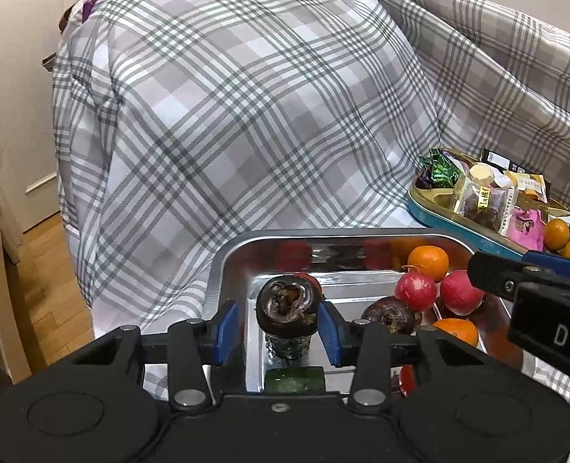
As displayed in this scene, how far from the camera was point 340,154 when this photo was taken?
33.8 centimetres

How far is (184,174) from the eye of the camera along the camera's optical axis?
0.250 m

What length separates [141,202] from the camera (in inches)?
9.00

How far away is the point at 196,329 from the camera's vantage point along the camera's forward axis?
105 millimetres

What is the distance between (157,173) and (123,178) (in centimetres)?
3.0

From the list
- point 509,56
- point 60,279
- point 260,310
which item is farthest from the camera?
point 60,279

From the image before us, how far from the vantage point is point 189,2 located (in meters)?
0.249

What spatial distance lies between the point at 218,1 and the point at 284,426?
36.8cm

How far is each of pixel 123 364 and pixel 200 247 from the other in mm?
231

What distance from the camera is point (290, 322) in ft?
0.541

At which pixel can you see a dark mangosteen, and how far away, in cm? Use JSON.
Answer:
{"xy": [287, 307], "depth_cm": 17.1}

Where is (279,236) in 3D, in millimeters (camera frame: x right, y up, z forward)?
(-5, -4, 277)

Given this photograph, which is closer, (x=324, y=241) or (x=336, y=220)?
(x=324, y=241)

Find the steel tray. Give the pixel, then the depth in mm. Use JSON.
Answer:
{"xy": [233, 256], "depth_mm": 262}

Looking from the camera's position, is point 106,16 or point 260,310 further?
point 106,16

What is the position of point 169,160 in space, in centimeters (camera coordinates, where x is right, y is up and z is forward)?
(-9.7, 6.0, 23.8)

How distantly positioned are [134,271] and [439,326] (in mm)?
254

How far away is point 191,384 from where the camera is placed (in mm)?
64

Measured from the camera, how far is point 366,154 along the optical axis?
0.356m
